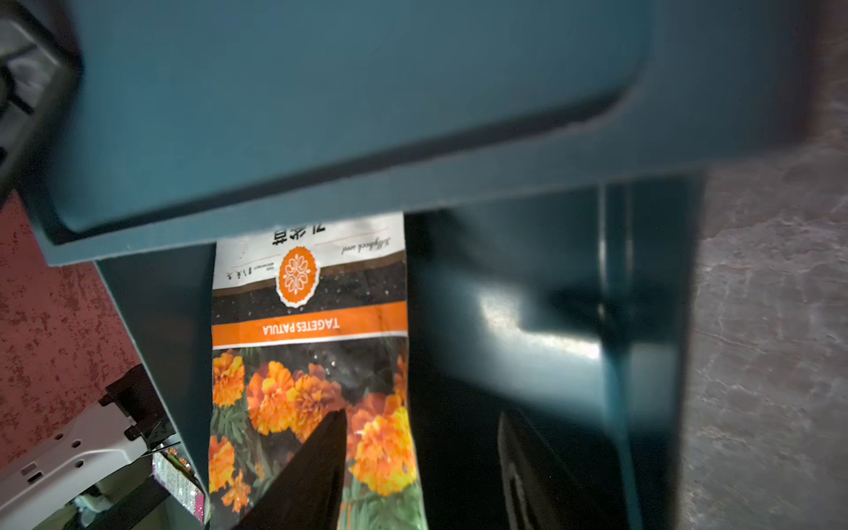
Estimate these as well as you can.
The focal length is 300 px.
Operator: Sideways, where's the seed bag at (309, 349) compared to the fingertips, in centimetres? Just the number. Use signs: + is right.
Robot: -4.7
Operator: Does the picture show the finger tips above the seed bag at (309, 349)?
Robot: no
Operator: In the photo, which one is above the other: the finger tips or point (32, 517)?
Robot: the finger tips
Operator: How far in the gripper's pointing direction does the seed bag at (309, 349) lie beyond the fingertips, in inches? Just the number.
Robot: 1.3
